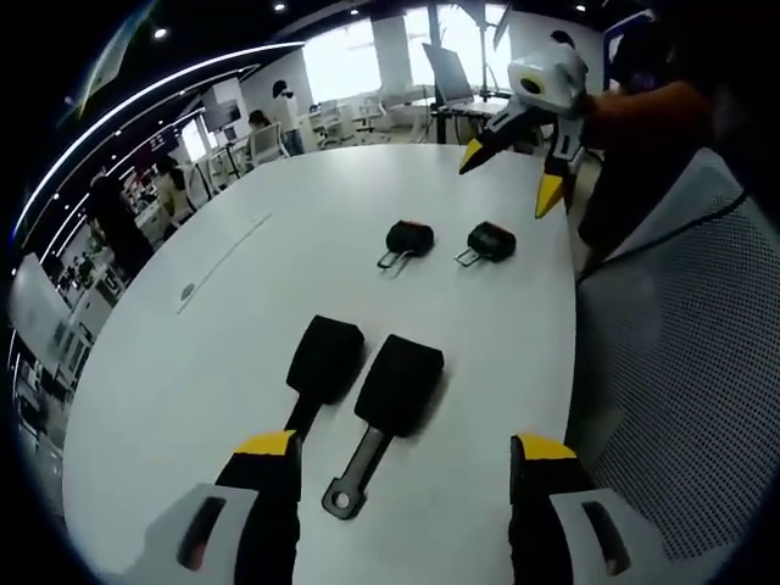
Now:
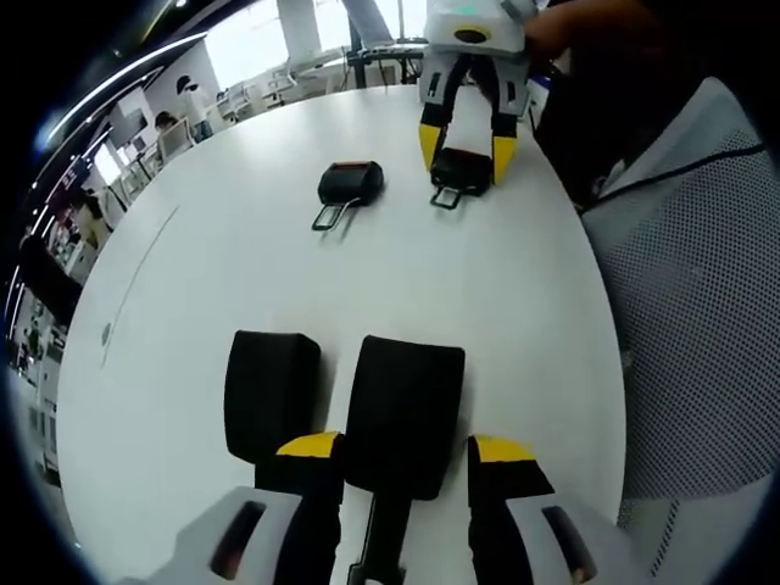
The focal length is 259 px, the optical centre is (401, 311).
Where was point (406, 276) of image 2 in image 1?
[429, 308]
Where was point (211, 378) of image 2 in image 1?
[284, 342]
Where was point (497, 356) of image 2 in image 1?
[472, 369]
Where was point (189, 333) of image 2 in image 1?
[273, 310]
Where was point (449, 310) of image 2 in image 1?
[449, 334]
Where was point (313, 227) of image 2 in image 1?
[378, 264]
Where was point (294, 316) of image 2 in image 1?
[352, 317]
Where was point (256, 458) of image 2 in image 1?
[303, 390]
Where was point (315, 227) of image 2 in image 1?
[379, 264]
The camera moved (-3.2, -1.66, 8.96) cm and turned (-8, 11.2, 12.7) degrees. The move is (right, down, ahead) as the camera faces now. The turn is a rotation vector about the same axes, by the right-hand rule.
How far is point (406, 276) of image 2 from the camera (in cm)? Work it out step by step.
Same point in image 1: (429, 308)
Lens distortion: small
Without the rotation = (429, 308) rotated by (8, -11.2, -12.7) degrees = (373, 271)
Shift in x = 373 - 406 = -33 px
Pixels from centre = 373 - 401 = -28 px
Depth = (focal length * move right - pixels from centre * move ahead) / shift = (259 * (-3.2) - (-28) * 8.96) / (-33) = (-828.8 - (-250.88)) / (-33) = -577.92 / (-33) = 17.5 cm
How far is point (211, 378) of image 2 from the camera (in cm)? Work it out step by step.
Same point in image 1: (284, 342)
Lens distortion: too large to triangulate
Estimated depth ~ 14.7 cm
